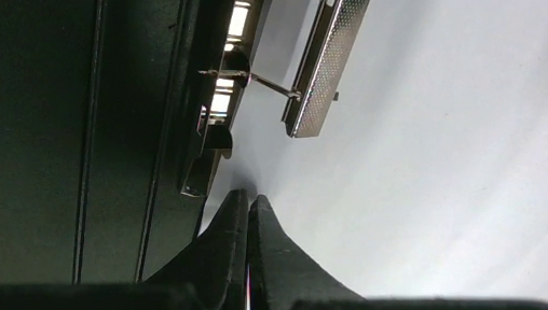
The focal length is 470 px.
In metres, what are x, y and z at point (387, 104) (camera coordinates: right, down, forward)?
(0.036, -0.016, 0.151)

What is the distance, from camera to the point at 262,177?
146 mm

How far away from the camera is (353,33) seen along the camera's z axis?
10.5 cm

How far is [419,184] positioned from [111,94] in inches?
4.77

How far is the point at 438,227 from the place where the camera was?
206mm

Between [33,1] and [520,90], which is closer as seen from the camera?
[33,1]

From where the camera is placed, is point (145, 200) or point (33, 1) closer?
point (33, 1)

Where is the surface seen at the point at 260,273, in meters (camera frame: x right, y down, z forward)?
(-0.003, 0.022, 0.086)

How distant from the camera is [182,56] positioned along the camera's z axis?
0.376ft

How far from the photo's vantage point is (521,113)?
182 mm

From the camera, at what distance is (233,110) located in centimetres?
12.6

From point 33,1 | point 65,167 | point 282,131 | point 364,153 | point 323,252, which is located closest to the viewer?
point 33,1

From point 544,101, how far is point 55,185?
17.5cm

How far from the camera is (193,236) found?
15.1 centimetres

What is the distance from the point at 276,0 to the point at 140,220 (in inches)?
2.95

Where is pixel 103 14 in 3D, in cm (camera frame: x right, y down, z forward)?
(-3.8, -3.2, 10.1)

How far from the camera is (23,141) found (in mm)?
110

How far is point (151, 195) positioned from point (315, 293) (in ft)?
0.240

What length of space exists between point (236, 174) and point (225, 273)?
6.0 cm

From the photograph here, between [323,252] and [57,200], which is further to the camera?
[323,252]

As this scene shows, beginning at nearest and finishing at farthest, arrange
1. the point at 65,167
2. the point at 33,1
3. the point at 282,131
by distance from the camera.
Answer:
the point at 33,1
the point at 65,167
the point at 282,131

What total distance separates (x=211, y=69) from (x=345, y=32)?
0.034m

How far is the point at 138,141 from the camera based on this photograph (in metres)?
0.123
